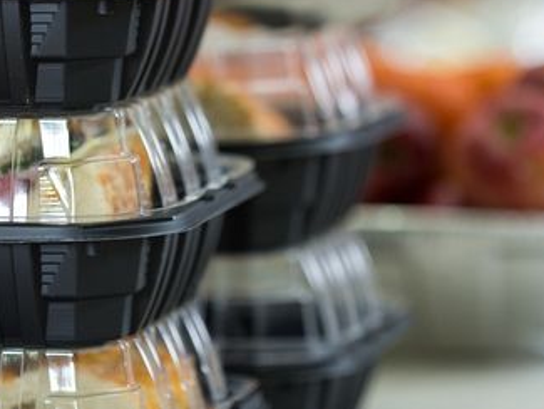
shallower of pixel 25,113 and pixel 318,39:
pixel 25,113
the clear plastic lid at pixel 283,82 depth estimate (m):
1.21
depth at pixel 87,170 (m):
1.02
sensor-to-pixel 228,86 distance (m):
1.20
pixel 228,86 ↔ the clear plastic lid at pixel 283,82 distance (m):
0.02
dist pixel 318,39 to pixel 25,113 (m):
0.23
